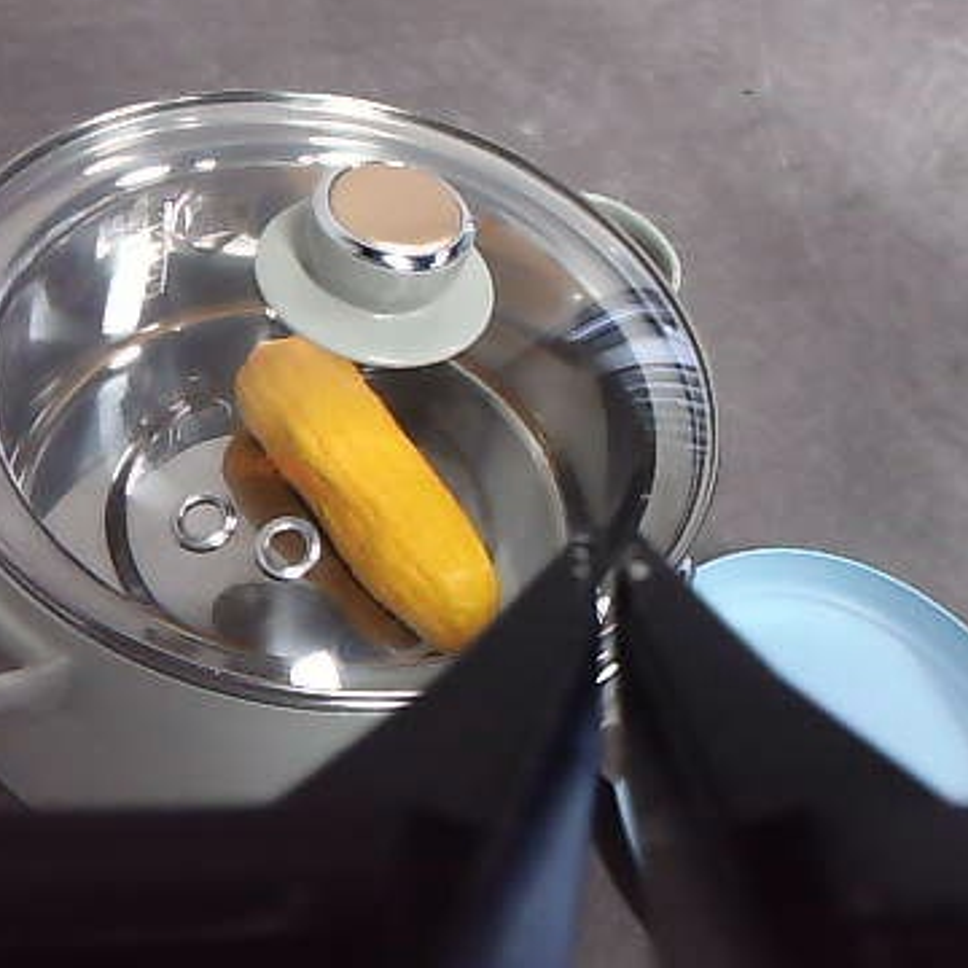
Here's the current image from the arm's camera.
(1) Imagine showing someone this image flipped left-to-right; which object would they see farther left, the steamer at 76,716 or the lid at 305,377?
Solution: The lid
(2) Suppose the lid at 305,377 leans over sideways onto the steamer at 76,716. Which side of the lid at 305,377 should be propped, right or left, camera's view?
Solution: Left
